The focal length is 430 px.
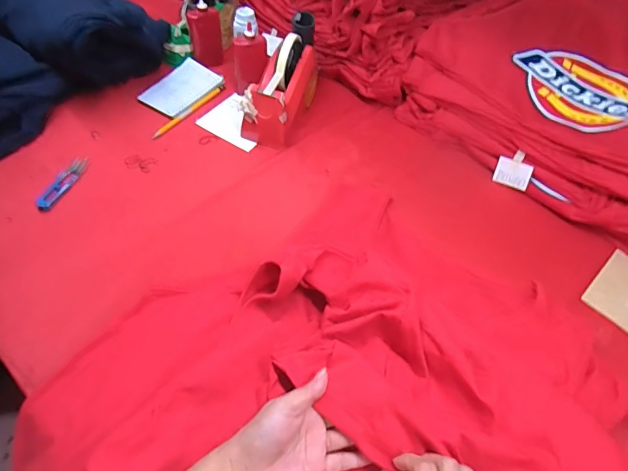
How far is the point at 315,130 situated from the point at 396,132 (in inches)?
5.72

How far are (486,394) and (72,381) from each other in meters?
0.431

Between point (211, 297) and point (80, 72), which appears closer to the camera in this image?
point (211, 297)

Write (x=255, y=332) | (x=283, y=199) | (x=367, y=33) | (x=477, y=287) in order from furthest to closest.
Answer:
(x=367, y=33), (x=283, y=199), (x=477, y=287), (x=255, y=332)

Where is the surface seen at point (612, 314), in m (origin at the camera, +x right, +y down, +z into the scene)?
(0.408, 0.107, 0.586)

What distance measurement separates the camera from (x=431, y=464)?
14.72 inches

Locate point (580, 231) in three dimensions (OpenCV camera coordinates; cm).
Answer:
(41.3, -0.7, 66.4)

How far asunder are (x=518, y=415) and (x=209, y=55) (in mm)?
770

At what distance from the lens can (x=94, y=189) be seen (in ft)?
2.017

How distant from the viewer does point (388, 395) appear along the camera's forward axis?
0.428m

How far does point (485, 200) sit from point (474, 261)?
13.0cm

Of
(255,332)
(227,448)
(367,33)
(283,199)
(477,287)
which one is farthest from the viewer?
(367,33)

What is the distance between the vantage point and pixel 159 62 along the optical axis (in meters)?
0.775

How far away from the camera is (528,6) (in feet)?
2.443

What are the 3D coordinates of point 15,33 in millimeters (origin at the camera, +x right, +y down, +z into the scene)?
(-491, -333, 706)

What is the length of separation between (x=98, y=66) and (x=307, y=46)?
0.340 m

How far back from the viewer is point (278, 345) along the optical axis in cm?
48.1

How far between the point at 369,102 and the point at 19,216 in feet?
1.935

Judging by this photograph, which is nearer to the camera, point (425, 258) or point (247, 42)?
point (425, 258)

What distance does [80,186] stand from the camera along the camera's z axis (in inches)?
24.30

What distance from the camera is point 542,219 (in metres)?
0.667

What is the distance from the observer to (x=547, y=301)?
0.559 metres

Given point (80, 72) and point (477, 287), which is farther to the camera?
point (80, 72)
